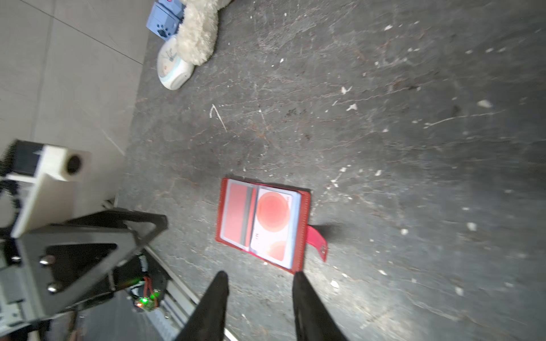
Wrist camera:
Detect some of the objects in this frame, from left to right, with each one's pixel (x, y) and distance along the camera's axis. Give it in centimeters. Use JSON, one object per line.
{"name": "blue box", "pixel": [164, 21], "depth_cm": 42.0}
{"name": "white alarm clock", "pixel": [173, 71], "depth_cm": 40.5}
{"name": "white plush toy", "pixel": [197, 34], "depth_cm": 34.3}

